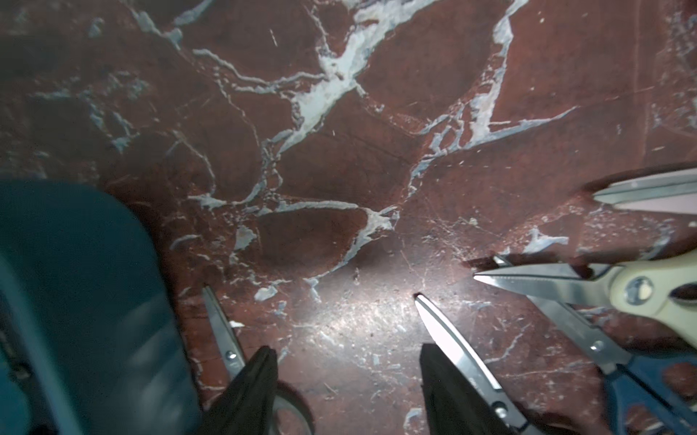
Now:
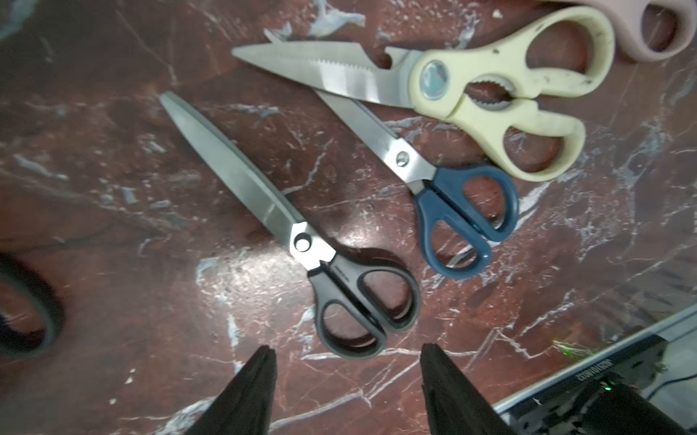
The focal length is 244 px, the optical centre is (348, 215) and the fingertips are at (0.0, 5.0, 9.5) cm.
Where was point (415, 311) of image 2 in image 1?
out of view
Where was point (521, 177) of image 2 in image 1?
out of view
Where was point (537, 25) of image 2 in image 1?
out of view
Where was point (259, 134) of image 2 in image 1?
[473, 320]
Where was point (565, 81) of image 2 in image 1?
out of view
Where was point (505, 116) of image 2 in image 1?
out of view
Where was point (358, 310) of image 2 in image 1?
out of view
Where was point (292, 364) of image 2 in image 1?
out of view
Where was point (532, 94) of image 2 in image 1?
out of view
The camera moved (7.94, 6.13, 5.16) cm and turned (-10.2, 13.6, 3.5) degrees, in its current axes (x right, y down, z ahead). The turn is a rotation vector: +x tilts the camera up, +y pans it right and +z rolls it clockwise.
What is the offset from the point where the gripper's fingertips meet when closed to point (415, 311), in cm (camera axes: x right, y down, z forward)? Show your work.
Match in image 1: out of view, so can't triangulate
Depth ≈ 16.0 cm
Right of the camera ≈ 4.4 cm
Down from the camera ≈ 5.9 cm
Offset = (right, down, depth) - fingertips = (4.4, 5.9, 16.0) - (0.0, 5.0, 9.5) = (4.4, 0.9, 6.5) cm
Between the fingers? no
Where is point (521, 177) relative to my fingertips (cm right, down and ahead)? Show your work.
Match in image 1: out of view, so can't triangulate
Depth ≈ 14.7 cm
Right of the camera = (x - centre x) * depth / focal length = (521 - 348) * 14.7 / 244 = 10.4 cm
Down from the camera = (y - centre y) * depth / focal length = (177 - 215) * 14.7 / 244 = -2.3 cm
Offset = (right, down, depth) - fingertips = (10.4, -2.3, 14.7) - (0.0, 5.0, 9.5) = (10.4, -7.3, 5.2) cm
Between the fingers? no
